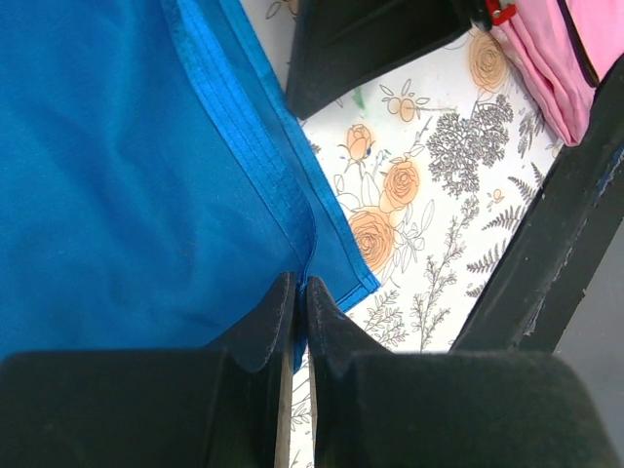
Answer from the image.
Q: Range to point 247,195? In cm, please. Leave out the unit.
A: 17
Q: Given point 74,250 and point 258,263, return the one farther from the camera.
A: point 258,263
Q: what depth is point 475,253 at
In cm, please. Leave out the unit.
A: 27
Q: Give me the range from the camera to point 76,271. In cm, please. Leave out the unit.
A: 15
Q: how far away is point 409,101 from the camera in this shot
In cm, please. Leave out the unit.
A: 22
